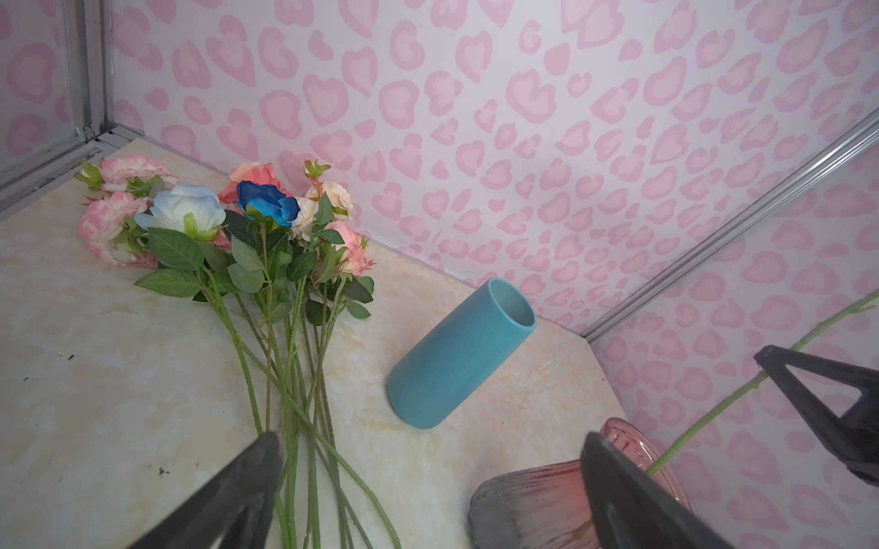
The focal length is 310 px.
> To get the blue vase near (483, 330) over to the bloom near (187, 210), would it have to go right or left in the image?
Left
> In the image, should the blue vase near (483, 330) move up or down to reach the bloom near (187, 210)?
Up
